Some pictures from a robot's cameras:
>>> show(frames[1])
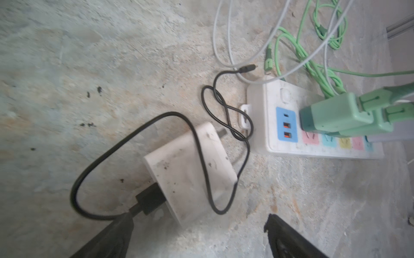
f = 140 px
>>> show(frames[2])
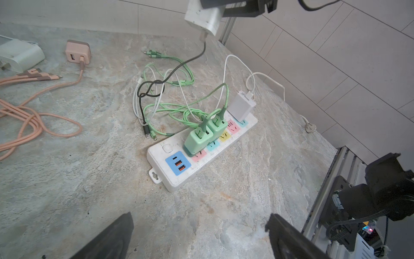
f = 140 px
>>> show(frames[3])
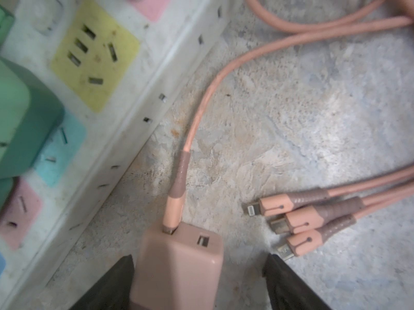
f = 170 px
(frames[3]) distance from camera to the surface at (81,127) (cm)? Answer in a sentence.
The surface at (81,127) appears at a camera distance of 7.6 centimeters.

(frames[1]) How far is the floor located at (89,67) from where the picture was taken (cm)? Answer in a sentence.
Along the camera's viewing axis, the floor located at (89,67) is 11.2 centimeters out.

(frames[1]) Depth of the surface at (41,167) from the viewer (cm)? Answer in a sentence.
The surface at (41,167) is at a depth of 9.4 centimeters.

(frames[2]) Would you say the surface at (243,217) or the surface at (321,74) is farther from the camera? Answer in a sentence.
Of the two, the surface at (243,217) and the surface at (321,74), the farther is the surface at (321,74).

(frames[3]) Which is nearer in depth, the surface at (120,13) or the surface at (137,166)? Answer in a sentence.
Of the surface at (137,166) and the surface at (120,13), the one nearer the lens is the surface at (120,13).

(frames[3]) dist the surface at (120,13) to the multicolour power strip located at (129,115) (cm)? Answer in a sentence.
The distance of the surface at (120,13) from the multicolour power strip located at (129,115) is about 3.8 centimeters.

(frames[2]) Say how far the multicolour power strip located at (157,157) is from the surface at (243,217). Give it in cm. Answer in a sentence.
Between the multicolour power strip located at (157,157) and the surface at (243,217), the distance is 18.7 centimeters.

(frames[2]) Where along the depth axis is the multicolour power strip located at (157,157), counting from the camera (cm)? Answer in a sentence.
The multicolour power strip located at (157,157) has a depth from the camera of 24.1 centimeters.

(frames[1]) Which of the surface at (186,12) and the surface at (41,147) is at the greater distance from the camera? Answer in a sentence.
Between the surface at (186,12) and the surface at (41,147), the greater distance from the camera belongs to the surface at (186,12).

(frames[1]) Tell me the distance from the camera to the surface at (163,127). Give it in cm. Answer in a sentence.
The surface at (163,127) is at a depth of 13.0 centimeters.

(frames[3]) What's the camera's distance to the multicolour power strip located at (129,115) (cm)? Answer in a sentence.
From the look of it, the multicolour power strip located at (129,115) is 7.4 centimeters from the camera.

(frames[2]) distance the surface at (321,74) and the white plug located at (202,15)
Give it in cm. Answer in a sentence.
distance from the surface at (321,74) to the white plug located at (202,15) is roughly 56.7 centimeters

